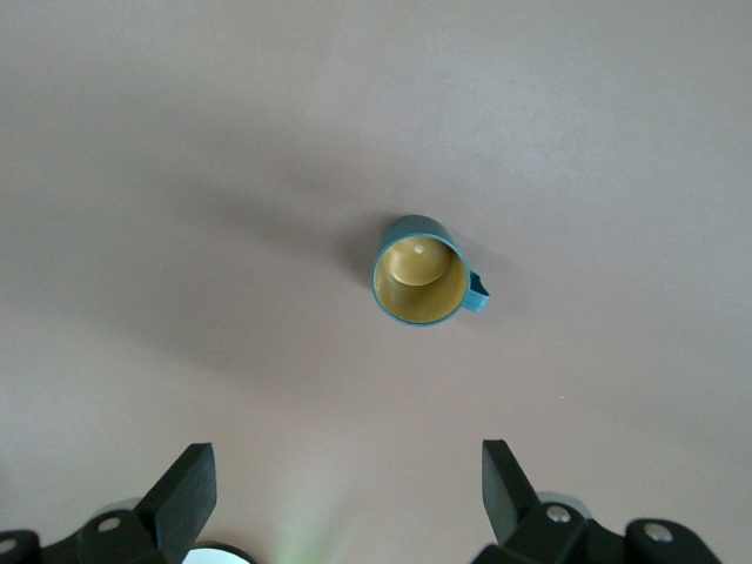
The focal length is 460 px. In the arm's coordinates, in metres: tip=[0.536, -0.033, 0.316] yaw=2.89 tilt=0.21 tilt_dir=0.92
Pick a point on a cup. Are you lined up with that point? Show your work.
Cup: pixel (420, 270)
Going straight down, the gripper lands at: (390, 250)
Error right in the image ≈ 0.030 m
Error up in the image ≈ -0.021 m
Image right, in the arm's axes = (cos(yaw), sin(yaw)) = (cos(2.89), sin(2.89)) = (-0.969, 0.249)
Image up, in the arm's axes = (-sin(yaw), cos(yaw)) = (-0.249, -0.969)
Move = error right × image right + error up × image up = 0.030 × (-0.969, 0.249) + (-0.021) × (-0.249, -0.969) = (-0.024, 0.028) m
Goal = tip + move = (0.536, -0.033) + (-0.024, 0.028) = (0.512, -0.005) m
Length of the move = √((-0.024)² + 0.028²) = 0.037 m
Lined up (within 0.02 m)? 0.037 ≥ 0.02, so no
